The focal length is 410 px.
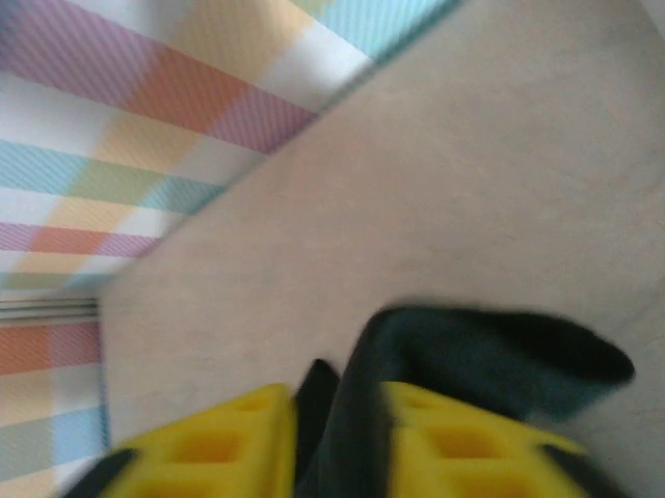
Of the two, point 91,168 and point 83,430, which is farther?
point 83,430

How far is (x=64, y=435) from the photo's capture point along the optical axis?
75.7cm

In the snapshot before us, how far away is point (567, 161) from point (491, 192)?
0.053m

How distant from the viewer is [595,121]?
264mm

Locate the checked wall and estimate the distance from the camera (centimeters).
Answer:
(126,125), 40.0 centimeters

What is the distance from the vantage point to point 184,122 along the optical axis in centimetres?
41.8

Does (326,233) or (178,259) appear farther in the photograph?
(178,259)

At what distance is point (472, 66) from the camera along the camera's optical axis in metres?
0.323

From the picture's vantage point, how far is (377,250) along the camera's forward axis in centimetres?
37.4

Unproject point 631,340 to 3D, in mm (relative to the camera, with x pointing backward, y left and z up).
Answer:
(-246, -185, -55)

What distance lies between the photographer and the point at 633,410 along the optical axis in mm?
243

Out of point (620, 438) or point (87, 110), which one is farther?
point (87, 110)

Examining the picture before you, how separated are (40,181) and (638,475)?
58.6cm

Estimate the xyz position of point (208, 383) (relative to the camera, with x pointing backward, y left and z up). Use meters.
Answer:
(-0.543, 0.159, -0.178)

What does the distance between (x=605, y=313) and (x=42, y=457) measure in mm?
892

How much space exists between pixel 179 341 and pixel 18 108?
0.362m

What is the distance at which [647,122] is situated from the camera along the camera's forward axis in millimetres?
246

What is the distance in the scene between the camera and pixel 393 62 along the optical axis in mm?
375
